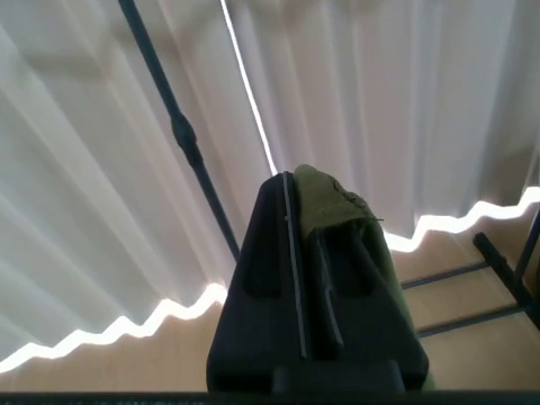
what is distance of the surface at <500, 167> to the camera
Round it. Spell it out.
One hundred eleven centimetres.
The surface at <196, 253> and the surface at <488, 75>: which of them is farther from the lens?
The surface at <196, 253>.
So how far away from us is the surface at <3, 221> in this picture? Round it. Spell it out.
One hundred centimetres.
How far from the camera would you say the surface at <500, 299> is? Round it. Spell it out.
One hundred ten centimetres.
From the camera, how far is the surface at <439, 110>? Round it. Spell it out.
Ninety-six centimetres.
